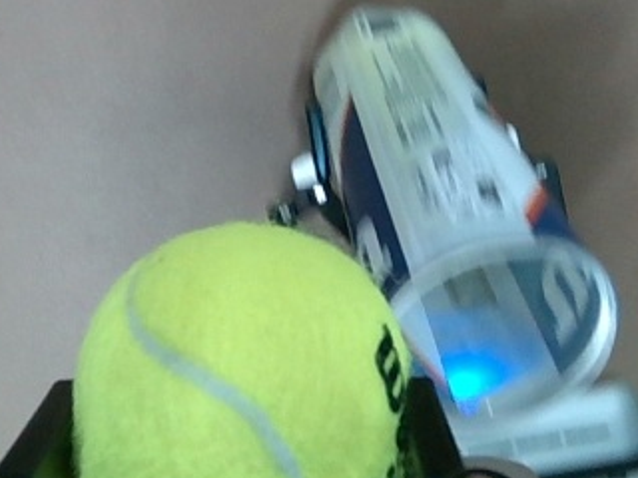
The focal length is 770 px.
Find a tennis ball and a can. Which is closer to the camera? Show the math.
Tennis ball: pixel (242, 365), depth ≈ 12.0 cm
Can: pixel (419, 204), depth ≈ 24.7 cm
Depths: 12.0 < 24.7
Closer: tennis ball
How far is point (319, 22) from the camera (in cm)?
40.7
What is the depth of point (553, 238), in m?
0.22
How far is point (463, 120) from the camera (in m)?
0.29
